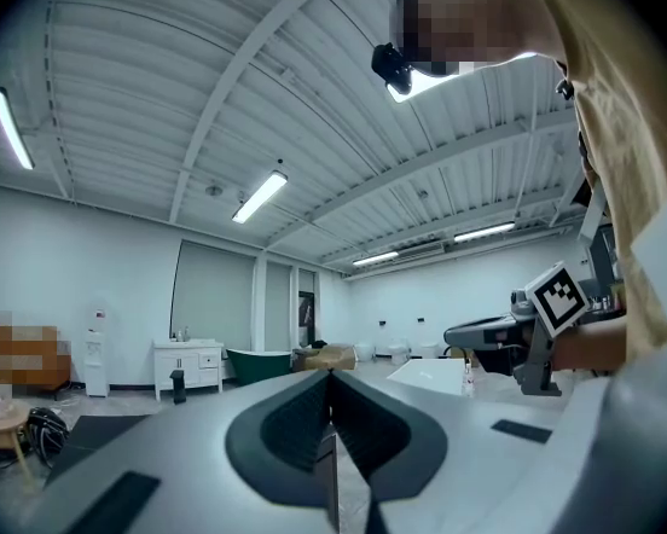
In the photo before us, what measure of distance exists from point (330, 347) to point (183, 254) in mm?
3297

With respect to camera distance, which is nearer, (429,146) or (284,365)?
(429,146)

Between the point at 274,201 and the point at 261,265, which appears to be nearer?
the point at 274,201

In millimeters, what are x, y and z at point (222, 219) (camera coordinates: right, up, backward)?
(-1939, 872, -2891)

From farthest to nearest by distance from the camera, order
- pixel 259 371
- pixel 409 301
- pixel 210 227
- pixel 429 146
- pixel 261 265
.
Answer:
pixel 409 301
pixel 261 265
pixel 210 227
pixel 259 371
pixel 429 146

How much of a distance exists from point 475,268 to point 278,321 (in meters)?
4.923

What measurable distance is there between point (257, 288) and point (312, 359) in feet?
6.003

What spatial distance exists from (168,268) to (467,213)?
5.319 m

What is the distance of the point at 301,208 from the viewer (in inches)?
112.48

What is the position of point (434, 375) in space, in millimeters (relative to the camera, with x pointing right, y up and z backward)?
(1000, -1042, -1487)

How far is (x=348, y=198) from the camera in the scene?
8.168 ft

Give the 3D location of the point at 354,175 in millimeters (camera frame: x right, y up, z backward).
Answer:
(275, 1180, -2242)

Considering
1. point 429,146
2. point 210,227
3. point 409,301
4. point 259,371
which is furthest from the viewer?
point 409,301

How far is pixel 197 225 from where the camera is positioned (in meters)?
2.741

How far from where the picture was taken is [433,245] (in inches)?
160.28

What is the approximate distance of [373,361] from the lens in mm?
4289

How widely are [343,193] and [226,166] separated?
158.5 centimetres

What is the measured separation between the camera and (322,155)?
75.28 inches

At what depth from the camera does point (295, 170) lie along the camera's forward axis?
6.890 feet

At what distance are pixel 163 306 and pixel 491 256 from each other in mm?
6775

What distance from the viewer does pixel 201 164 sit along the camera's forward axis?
175.1cm

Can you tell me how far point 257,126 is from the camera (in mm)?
1464

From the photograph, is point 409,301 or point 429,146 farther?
point 409,301
